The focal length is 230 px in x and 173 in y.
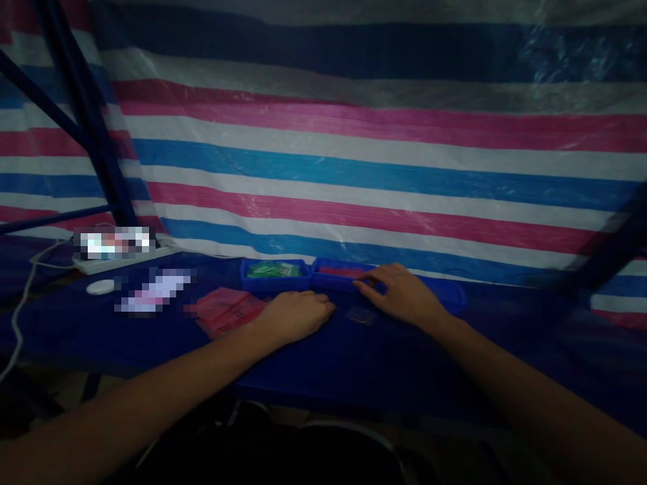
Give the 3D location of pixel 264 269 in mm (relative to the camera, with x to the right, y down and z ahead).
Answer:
(-130, 79, 492)

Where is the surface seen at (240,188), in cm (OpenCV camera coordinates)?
(-20.4, -17.5, 55.3)

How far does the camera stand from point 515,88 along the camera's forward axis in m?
0.444

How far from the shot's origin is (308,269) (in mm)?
508

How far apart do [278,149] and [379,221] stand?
33.4cm

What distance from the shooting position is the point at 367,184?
0.585m

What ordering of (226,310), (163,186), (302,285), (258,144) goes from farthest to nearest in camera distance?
(163,186) > (258,144) > (302,285) > (226,310)

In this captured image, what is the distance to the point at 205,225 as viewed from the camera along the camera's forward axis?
63.0cm

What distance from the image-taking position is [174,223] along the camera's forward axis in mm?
639

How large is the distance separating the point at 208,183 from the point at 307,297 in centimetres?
44.6

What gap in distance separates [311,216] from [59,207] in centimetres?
73.9

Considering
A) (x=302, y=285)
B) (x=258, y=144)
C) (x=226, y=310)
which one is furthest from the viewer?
(x=258, y=144)

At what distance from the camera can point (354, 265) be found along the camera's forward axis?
1.839ft

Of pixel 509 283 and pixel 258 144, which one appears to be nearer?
pixel 258 144

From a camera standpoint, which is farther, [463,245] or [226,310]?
[463,245]

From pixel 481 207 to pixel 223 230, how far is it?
0.647 metres

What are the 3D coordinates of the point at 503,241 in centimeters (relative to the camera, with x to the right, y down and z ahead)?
(43.1, -0.2, 63.3)

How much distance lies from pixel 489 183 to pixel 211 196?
0.655m

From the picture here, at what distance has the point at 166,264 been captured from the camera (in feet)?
1.985

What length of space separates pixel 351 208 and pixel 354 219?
0.038 m

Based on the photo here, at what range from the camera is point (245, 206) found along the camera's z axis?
56.7cm

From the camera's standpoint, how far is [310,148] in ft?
1.776

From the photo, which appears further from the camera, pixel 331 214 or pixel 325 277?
pixel 331 214
